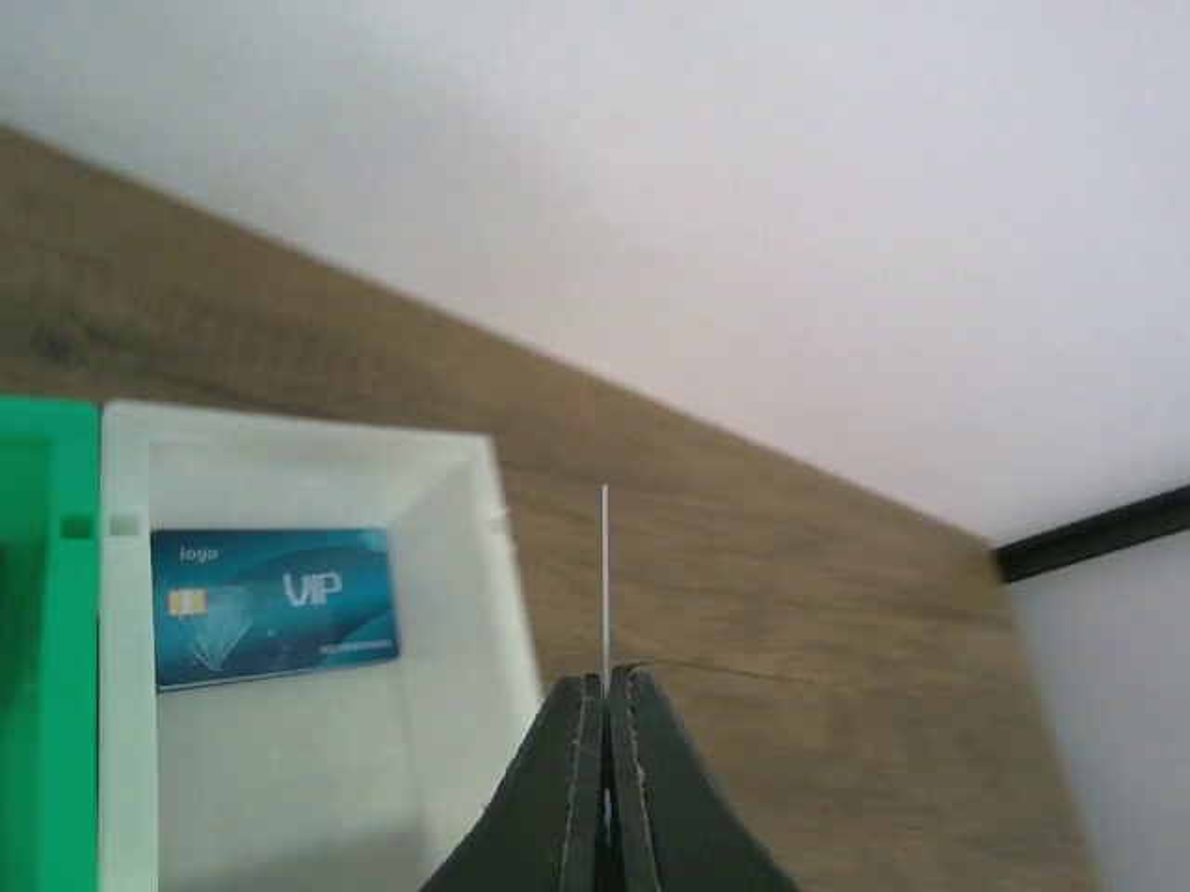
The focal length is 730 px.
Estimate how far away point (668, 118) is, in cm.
30.1
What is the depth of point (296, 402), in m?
0.317
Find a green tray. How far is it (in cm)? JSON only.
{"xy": [47, 437], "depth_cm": 18.2}
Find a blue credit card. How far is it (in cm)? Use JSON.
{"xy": [250, 603], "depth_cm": 26.0}
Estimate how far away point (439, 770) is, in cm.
26.1
